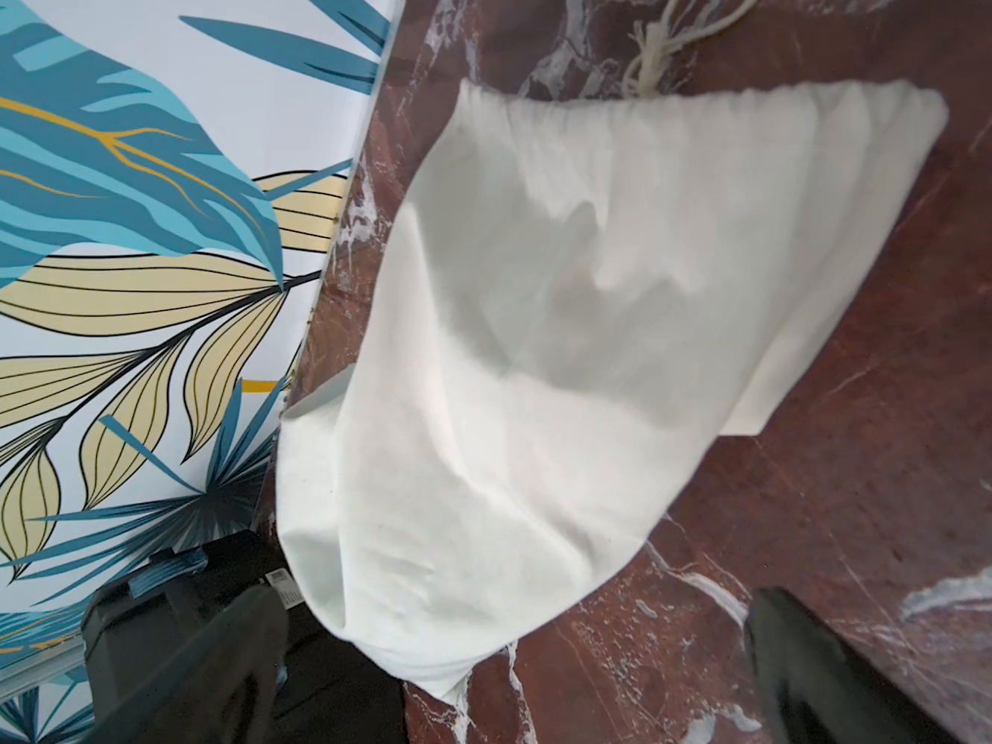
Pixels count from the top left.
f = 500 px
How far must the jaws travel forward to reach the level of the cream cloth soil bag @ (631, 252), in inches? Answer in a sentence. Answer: The approach-axis offset between the TCP and the cream cloth soil bag @ (631, 252) is 2.1 inches.
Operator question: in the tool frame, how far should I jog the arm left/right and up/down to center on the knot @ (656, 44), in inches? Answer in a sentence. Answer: To line the gripper up with the knot @ (656, 44) in its own frame, it should move 1.8 inches to the right and 3.6 inches up.
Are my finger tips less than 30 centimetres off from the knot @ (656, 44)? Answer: Yes.
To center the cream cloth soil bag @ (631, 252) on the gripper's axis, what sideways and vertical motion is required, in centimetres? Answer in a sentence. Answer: The sideways and vertical offset from the gripper's axis to the cream cloth soil bag @ (631, 252) is 2.8 centimetres to the right and 4.8 centimetres up.
